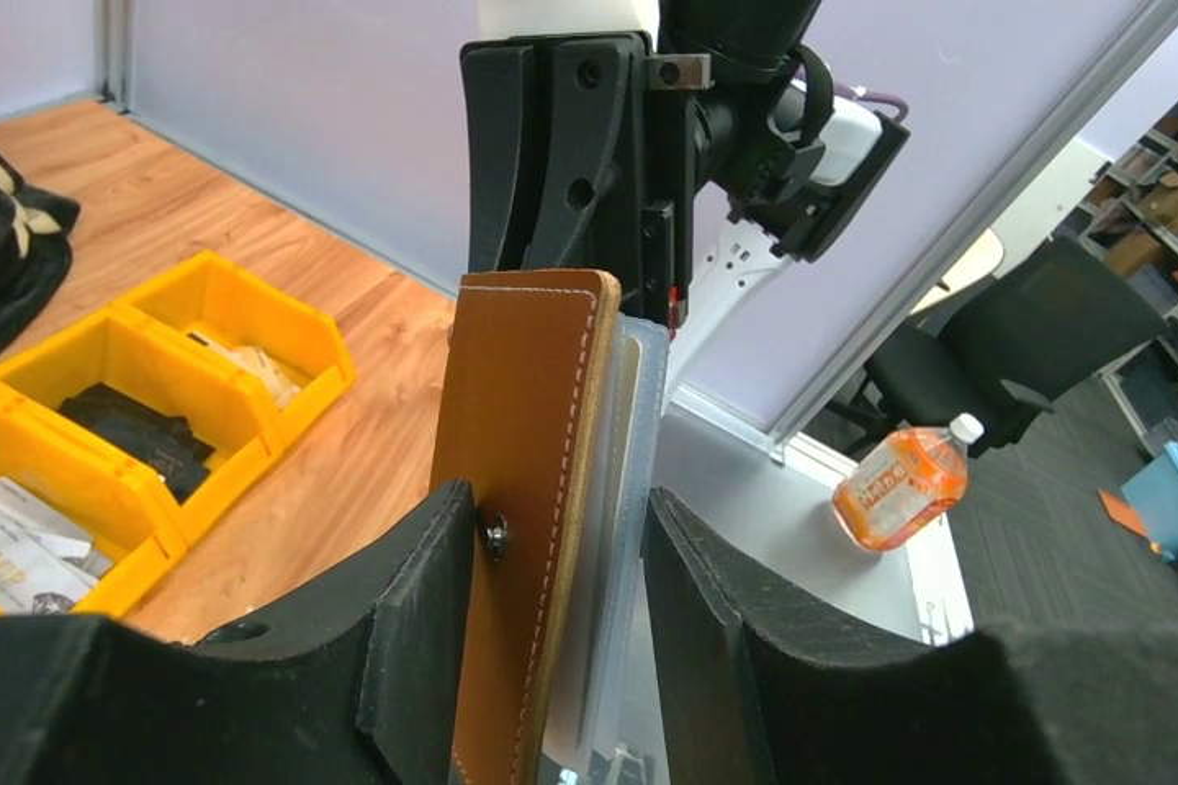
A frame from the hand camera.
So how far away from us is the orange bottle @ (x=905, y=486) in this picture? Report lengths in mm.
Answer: About 828 mm
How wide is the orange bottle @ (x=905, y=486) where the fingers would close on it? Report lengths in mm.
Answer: About 101 mm
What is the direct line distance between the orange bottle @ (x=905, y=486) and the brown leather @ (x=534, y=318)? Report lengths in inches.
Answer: About 32.0 in
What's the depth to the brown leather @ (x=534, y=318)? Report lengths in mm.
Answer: About 138 mm
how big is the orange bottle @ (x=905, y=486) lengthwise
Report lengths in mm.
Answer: About 202 mm
